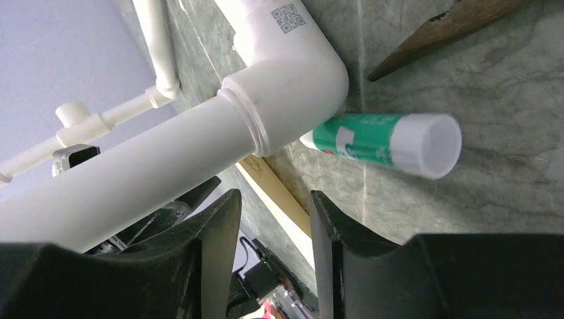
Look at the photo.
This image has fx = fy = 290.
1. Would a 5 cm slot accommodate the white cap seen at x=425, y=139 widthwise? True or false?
True.
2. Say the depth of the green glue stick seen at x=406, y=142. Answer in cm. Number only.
8.8
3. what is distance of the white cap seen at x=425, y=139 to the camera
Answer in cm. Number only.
8.4
